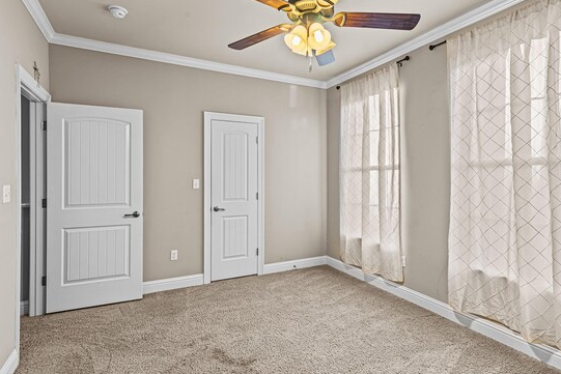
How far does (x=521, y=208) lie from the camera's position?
2.45 meters

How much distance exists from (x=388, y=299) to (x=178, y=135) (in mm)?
3025

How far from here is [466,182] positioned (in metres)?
2.89

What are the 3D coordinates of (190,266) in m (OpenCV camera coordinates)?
(-1.09, 0.97, 4.19)

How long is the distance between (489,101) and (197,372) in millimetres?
3005

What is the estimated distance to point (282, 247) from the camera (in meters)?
4.80

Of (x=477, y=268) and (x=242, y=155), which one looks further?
(x=242, y=155)

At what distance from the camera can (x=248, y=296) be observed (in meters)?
3.81

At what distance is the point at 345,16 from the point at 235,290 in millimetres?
3134

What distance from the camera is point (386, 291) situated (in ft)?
12.6

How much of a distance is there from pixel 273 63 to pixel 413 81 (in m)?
1.70

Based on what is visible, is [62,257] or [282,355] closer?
[282,355]

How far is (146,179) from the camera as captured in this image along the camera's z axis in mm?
3945

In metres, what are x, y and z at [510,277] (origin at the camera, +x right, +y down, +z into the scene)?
(1.77, 0.69, 2.55)

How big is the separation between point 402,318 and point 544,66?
7.70 ft

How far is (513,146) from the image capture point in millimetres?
2493

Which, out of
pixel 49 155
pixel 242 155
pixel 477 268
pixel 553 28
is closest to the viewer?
pixel 553 28

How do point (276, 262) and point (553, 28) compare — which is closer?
point (553, 28)

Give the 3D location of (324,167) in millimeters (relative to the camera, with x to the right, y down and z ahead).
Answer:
(657, -296, 5105)

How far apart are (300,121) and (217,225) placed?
188 cm

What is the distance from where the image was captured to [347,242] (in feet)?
14.7

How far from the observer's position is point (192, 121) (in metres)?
4.18

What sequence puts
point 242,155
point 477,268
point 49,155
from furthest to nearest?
point 242,155
point 49,155
point 477,268
